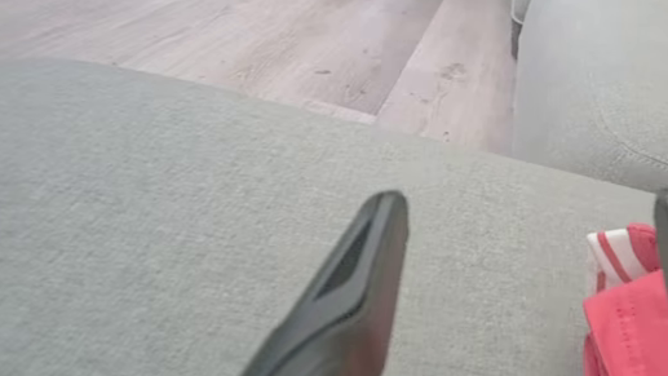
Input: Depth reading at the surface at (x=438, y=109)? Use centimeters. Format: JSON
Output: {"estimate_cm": 133.4}
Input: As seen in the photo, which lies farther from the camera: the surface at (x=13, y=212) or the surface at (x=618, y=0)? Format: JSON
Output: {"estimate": "surface at (x=618, y=0)"}
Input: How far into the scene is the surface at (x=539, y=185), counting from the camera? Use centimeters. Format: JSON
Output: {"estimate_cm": 37.0}
